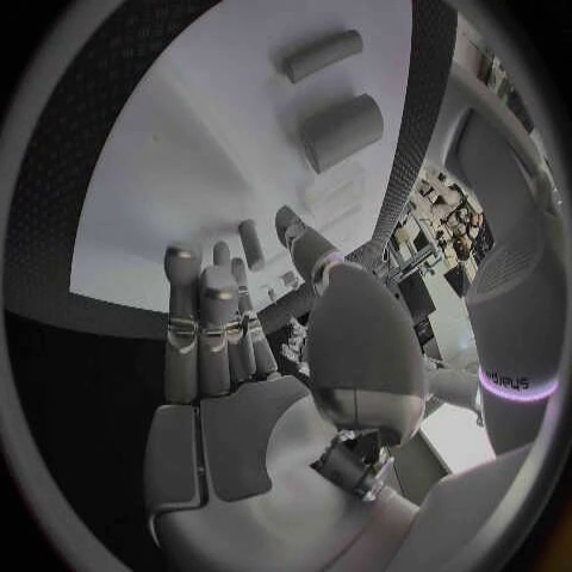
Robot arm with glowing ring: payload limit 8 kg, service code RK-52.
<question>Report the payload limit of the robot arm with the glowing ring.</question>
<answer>8 kg</answer>
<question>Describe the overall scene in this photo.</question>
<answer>A grey robotic hand with jointed fingers reaches over a white surface holding several grey cylindrical pieces, seen through a round fisheye view. The white area is bordered by dark textured material. On the right, a robot arm with a glowing ring is visible in front of a cluttered background.</answer>
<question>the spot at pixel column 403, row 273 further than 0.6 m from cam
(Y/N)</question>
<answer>Y</answer>
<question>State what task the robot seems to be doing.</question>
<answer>The robot hand seems to be reaching for or handling grey cylindrical pieces on a white surface.</answer>
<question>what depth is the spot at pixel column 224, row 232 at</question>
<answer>approx. 0.160 m</answer>
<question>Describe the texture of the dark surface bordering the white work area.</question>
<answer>A fine, regular grid of small dots</answer>
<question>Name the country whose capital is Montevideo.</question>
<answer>Montevideo is the capital of Uruguay.</answer>
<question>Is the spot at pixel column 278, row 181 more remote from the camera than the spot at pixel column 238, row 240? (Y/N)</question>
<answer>N</answer>
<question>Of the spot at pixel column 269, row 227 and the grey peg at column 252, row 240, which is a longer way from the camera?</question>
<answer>the spot at pixel column 269, row 227</answer>
